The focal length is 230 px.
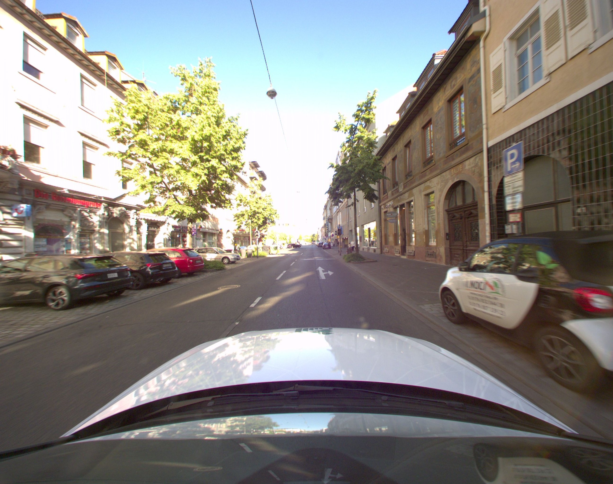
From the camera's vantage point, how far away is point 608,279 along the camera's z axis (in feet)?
7.03

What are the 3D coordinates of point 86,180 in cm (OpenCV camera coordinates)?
(-1261, -332, 1288)

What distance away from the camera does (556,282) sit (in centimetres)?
237

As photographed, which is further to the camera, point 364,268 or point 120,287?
point 364,268

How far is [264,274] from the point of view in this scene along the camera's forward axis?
11.1 m

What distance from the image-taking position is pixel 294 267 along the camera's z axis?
13.7 metres

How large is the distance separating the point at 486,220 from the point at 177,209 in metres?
13.7

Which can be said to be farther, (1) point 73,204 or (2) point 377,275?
(1) point 73,204

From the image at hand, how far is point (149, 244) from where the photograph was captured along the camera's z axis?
1873 cm

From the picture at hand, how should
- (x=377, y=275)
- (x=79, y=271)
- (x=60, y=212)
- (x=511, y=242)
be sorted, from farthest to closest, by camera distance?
(x=60, y=212) → (x=377, y=275) → (x=79, y=271) → (x=511, y=242)

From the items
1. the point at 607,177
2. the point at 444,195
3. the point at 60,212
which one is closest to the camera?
the point at 607,177

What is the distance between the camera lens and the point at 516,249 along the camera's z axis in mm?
2925

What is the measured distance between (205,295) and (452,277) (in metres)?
6.63

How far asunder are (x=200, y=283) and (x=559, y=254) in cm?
1052

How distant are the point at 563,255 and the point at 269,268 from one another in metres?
13.0

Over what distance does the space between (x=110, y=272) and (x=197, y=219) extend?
708 centimetres

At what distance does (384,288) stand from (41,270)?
9.69m

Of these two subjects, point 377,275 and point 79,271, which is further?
point 377,275

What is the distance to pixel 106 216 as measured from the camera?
13.9 meters

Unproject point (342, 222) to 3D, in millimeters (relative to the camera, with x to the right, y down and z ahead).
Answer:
(6604, -3632, 47417)

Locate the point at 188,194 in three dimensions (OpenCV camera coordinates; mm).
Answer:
(-7549, -2820, 14134)

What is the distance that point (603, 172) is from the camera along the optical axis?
16.6ft

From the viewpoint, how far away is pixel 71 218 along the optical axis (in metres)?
12.3
